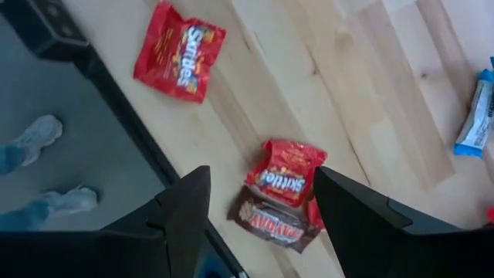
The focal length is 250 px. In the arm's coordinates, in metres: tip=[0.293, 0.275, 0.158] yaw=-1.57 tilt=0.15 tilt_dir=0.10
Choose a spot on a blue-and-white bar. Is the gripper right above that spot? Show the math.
Blue-and-white bar: pixel (475, 114)
Going straight down, the gripper lands at: (258, 122)
Error right in the image ≈ 0.233 m
Error up in the image ≈ 0.009 m
Image right, in the arm's axes = (cos(yaw), sin(yaw)) = (cos(-1.57), sin(-1.57)) = (0.001, -1.000)
Image up, in the arm's axes = (-sin(yaw), cos(yaw)) = (1.000, 0.001)
Move = error right · image right + error up · image up = 0.233 · (0.001, -1.000) + 0.009 · (1.000, 0.001) = (0.009, -0.233) m
Goal = tip + move = (0.293, 0.275) + (0.009, -0.233) = (0.302, 0.042) m
Length of the move = √(0.009² + (-0.233)²) = 0.233 m
Lined up (within 0.02 m)? 0.233 ≥ 0.02, so no
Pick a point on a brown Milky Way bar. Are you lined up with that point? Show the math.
Brown Milky Way bar: pixel (272, 226)
Going straight down, the gripper lands at: (258, 122)
Error right in the image ≈ 0.015 m
Error up in the image ≈ -0.106 m
Image right, in the arm's axes = (cos(yaw), sin(yaw)) = (cos(-1.57), sin(-1.57)) = (0.001, -1.000)
Image up, in the arm's axes = (-sin(yaw), cos(yaw)) = (1.000, 0.001)
Move = error right · image right + error up · image up = 0.015 · (0.001, -1.000) + (-0.106) · (1.000, 0.001) = (-0.106, -0.015) m
Goal = tip + move = (0.293, 0.275) + (-0.106, -0.015) = (0.187, 0.260) m
Length of the move = √((-0.106)² + (-0.015)²) = 0.107 m
Lined up (within 0.02 m)? 0.107 ≥ 0.02, so no
